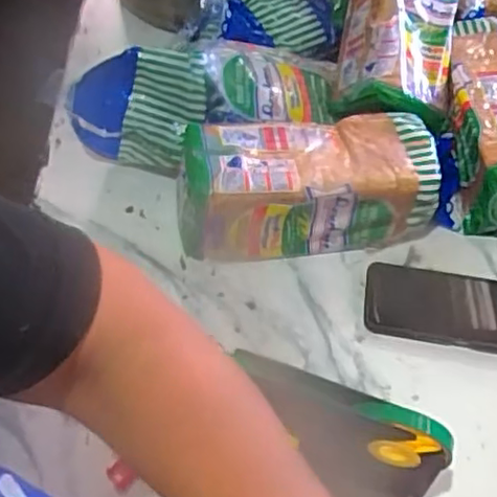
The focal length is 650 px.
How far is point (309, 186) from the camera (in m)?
0.644
